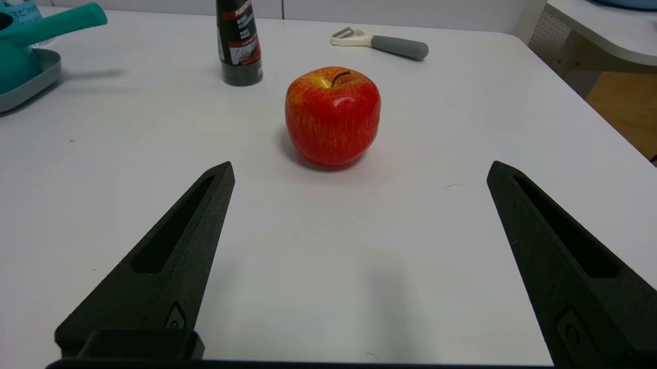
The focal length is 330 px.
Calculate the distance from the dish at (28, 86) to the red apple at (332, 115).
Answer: 323 mm
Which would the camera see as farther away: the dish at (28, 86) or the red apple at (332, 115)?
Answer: the dish
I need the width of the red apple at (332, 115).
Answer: 73 mm
